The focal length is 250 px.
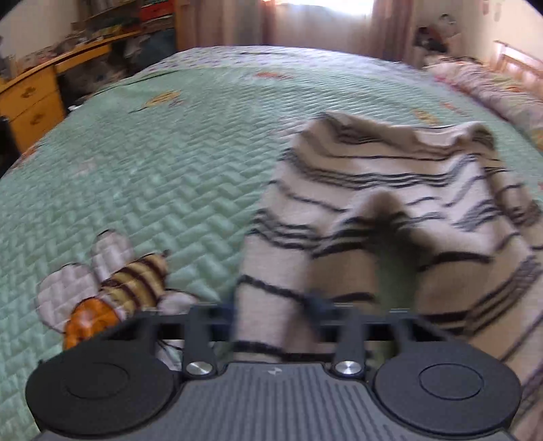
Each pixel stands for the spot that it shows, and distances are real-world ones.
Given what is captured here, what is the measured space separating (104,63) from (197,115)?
6.355 feet

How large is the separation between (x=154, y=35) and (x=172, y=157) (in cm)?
207.7

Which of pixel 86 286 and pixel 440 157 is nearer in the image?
pixel 86 286

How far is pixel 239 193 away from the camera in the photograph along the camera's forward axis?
0.239 meters

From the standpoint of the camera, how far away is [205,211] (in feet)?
0.724

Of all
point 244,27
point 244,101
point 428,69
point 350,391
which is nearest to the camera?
point 350,391

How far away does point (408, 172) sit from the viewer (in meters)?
0.264

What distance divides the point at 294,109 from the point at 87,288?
0.404 metres

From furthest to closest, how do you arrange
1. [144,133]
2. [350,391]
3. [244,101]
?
1. [244,101]
2. [144,133]
3. [350,391]

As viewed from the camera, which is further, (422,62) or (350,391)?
(422,62)

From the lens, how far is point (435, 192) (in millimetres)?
240

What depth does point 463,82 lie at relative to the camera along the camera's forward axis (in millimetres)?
958

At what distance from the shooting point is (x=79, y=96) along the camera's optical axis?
125.2 cm

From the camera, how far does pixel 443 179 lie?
259mm

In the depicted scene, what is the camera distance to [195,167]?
0.269m

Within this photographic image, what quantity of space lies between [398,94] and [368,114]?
30.3 centimetres

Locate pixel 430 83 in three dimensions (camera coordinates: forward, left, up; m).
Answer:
(0.902, -0.753, 0.746)

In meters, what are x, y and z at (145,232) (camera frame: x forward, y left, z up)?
(0.200, 0.113, 0.003)

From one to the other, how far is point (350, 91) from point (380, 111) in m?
0.131

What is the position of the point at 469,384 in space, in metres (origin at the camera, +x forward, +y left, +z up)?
(0.046, -0.055, -0.042)

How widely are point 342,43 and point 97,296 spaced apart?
100.38 inches

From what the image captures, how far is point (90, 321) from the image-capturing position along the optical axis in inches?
5.36

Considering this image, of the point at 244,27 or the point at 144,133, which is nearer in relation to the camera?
the point at 144,133
